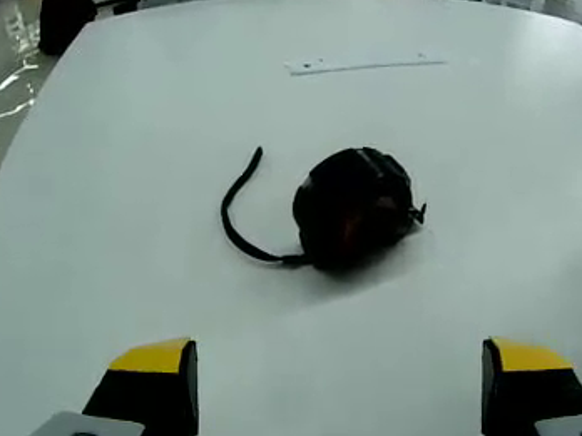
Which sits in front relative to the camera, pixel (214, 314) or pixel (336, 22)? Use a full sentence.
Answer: Of pixel (336, 22) and pixel (214, 314), the one nearer the lens is pixel (214, 314).
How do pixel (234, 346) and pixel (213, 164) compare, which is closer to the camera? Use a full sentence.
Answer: Comparing pixel (234, 346) and pixel (213, 164), the smaller distance from the camera belongs to pixel (234, 346).
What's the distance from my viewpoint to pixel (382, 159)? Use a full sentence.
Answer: The distance between the lens and pixel (382, 159) is 237 millimetres.
